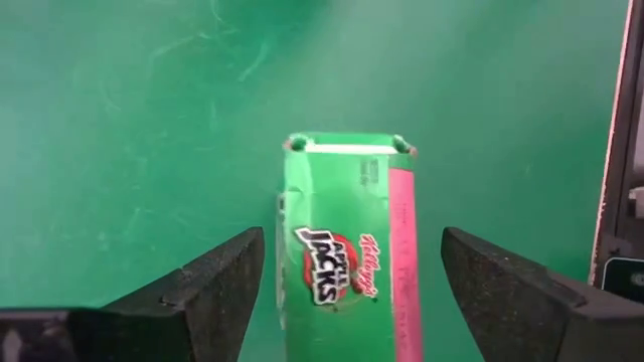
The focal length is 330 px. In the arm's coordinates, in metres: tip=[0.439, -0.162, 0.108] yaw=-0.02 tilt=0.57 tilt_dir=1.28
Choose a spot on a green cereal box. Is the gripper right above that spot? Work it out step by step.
Green cereal box: pixel (346, 241)
Spot straight below the gripper: (355, 240)
Gap right in the picture ≈ -0.008 m
Gap up in the picture ≈ 0.000 m
Picture right, in the arm's axes = (cos(yaw), sin(yaw)) = (cos(-0.02), sin(-0.02)) = (1.000, -0.020)
Picture up, in the arm's axes = (-sin(yaw), cos(yaw)) = (0.020, 1.000)
Move = gap right × picture right + gap up × picture up = -0.008 × (1.000, -0.020) + 0.000 × (0.020, 1.000) = (-0.008, 0.000) m
Goal = tip + move = (0.439, -0.162) + (-0.008, 0.000) = (0.431, -0.162) m
Length of the move = √((-0.008)² + 0.000²) = 0.008 m
Lined up (within 0.02 m)? 0.008 < 0.02, so yes
